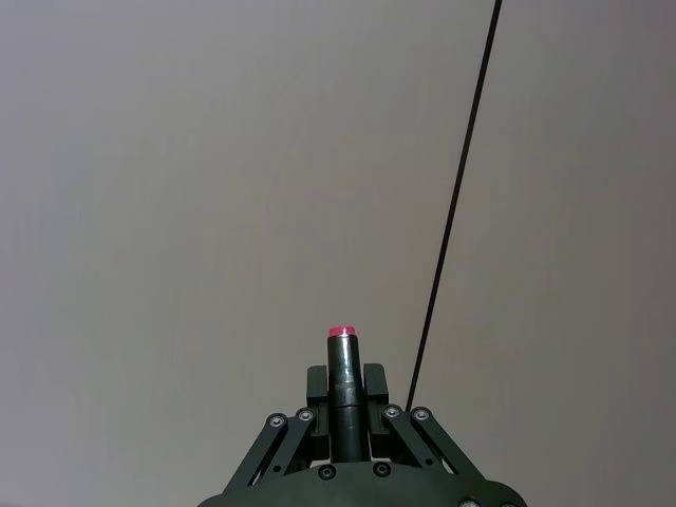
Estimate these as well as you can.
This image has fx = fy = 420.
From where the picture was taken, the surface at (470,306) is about 0.290 m away.
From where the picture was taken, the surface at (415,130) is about 0.257 m away.
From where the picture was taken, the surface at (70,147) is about 0.277 m away.
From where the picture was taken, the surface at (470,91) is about 0.247 m away.
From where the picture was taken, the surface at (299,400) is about 0.324 m away.
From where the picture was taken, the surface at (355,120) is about 0.258 m away.
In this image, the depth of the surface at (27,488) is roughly 0.371 m.
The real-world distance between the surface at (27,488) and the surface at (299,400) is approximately 0.270 m.
